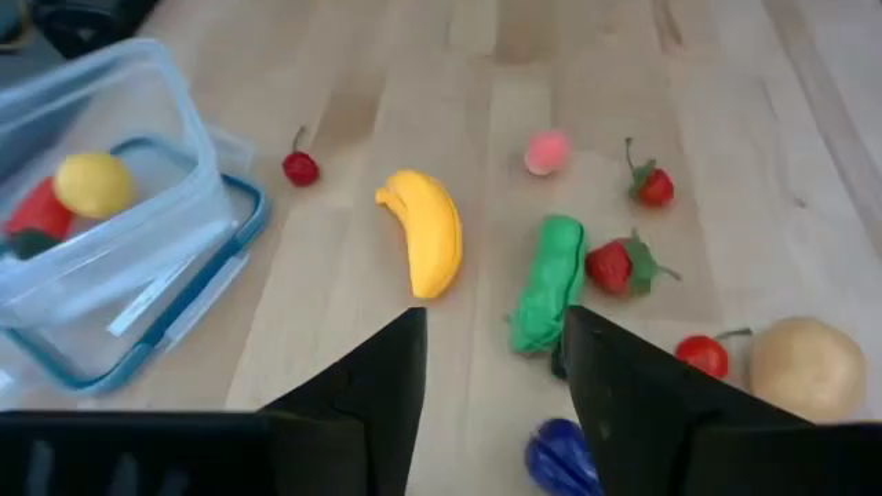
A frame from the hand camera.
**Horizontal alignment with the red tomato at (699,350) requires moving which way, left or right? Tell me briefly.**
My answer: right.

**Need the left-right offset of the strawberry at (651,190) wrt the fingertips. Use m. A rough figure will do. Tell me briefly.**
Probably 0.12 metres to the right.

**Robot, how far forward along the tool axis is the strawberry at (651,190) from your fingertips? Use m. A rough figure will do. Tell me briefly.**
0.19 metres in the pointing direction.

**How far forward until the jaws are level with the red tomato at (699,350)? Use m. A rough figure will do. Tell me briefly.**
0.10 metres or so.

**Looking through the gripper camera, what's the vertical distance between the gripper's aim line and the red tomato at (699,350)? Use m. A rough figure will do. Tell me briefly.**
A correction of 0.07 metres down.

